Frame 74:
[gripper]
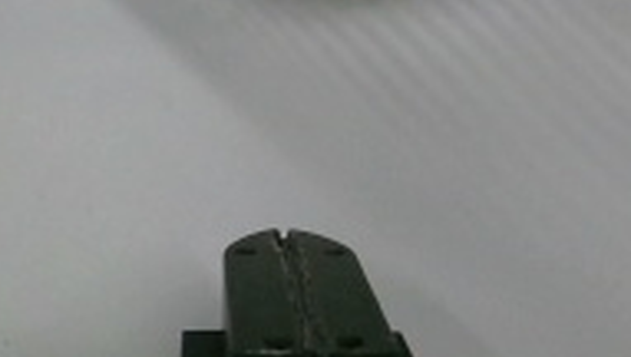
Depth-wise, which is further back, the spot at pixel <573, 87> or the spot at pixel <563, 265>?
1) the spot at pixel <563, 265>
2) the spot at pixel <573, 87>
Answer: 2)
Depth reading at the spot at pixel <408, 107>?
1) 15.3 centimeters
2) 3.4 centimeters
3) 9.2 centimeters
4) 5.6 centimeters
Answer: 1)
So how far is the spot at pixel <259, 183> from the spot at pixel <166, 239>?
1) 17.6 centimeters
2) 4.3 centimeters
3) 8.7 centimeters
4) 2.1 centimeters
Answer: 4)
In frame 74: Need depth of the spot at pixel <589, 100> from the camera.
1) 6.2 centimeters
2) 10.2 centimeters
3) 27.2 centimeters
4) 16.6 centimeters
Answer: 4)
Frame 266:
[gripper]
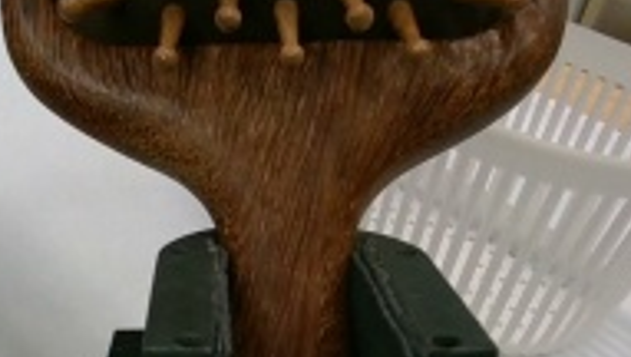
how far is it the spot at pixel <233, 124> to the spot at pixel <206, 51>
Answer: 0.9 centimeters
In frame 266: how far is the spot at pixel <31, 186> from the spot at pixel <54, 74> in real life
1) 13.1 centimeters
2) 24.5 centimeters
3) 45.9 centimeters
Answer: 2)
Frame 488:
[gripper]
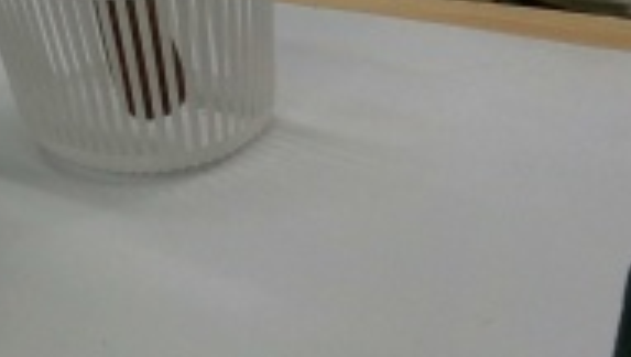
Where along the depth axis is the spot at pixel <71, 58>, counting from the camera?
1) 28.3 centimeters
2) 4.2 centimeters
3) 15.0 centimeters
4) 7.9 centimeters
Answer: 1)
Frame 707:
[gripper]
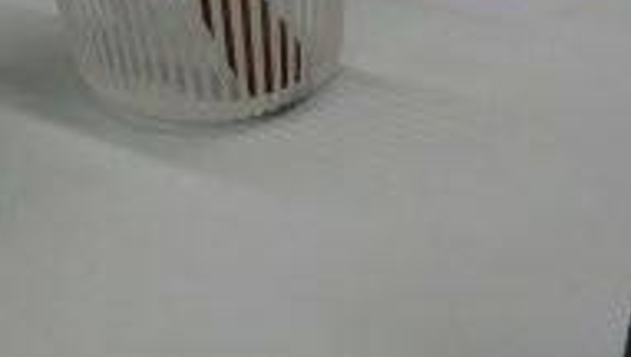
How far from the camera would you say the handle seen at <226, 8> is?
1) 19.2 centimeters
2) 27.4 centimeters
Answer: 2)
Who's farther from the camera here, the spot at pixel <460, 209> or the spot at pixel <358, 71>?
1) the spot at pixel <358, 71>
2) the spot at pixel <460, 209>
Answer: 1)
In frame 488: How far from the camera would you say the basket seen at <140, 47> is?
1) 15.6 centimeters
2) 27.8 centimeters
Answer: 2)
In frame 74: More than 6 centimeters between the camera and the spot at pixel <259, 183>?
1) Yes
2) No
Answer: 1)
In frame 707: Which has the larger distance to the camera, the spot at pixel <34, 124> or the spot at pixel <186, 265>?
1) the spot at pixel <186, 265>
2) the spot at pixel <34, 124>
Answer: 2)
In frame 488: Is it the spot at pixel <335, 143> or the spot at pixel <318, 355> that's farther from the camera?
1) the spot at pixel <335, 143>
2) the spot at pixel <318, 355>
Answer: 1)
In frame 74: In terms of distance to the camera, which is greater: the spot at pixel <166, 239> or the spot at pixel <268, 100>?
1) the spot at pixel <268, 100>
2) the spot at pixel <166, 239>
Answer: 1)
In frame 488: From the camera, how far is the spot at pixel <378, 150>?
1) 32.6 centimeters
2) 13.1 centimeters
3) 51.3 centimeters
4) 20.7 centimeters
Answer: 1)
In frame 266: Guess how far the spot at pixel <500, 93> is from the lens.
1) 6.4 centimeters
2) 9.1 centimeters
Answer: 2)
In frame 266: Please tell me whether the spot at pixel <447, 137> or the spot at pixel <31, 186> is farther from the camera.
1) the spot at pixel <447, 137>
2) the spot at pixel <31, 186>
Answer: 2)
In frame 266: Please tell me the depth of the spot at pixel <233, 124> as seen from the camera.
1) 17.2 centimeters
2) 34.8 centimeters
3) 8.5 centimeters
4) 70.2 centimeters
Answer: 3)
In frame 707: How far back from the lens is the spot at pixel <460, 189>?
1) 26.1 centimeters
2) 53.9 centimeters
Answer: 1)
